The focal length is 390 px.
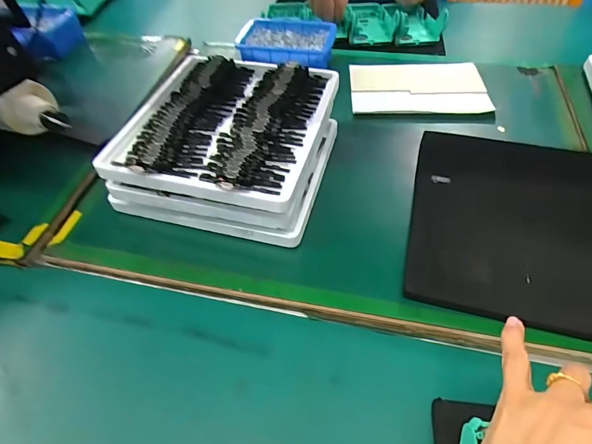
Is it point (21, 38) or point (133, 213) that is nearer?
point (133, 213)

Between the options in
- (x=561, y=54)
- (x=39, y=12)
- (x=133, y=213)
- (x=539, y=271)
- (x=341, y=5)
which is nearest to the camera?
(x=539, y=271)

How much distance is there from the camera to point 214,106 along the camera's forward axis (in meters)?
0.42

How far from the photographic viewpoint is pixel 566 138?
1.626 ft

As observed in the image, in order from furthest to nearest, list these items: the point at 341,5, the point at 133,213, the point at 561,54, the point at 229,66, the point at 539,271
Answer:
the point at 561,54
the point at 341,5
the point at 229,66
the point at 133,213
the point at 539,271

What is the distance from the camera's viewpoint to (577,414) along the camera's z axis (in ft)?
0.65

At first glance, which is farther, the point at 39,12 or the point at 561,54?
the point at 561,54

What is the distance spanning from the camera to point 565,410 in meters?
0.20

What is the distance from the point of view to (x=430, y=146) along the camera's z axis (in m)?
0.49

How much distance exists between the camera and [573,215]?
1.287ft

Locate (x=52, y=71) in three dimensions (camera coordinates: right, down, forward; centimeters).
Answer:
(-33.9, -21.0, 54.1)

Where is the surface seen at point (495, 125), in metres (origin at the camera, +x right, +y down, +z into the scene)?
(0.266, -0.129, 0.517)

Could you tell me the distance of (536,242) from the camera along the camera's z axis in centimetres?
37.3

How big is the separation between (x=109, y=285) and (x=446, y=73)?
1.815 feet

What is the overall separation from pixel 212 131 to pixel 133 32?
1.782ft

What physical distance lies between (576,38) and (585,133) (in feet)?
2.33

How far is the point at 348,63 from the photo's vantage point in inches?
24.64

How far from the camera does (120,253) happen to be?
0.40 metres

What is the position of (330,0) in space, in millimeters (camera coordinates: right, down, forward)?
(58, -376, 657)

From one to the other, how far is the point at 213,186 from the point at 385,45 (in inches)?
19.43

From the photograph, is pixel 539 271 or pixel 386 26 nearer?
pixel 539 271

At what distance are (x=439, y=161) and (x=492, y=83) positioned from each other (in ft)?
0.68

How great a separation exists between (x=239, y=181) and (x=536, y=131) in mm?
408
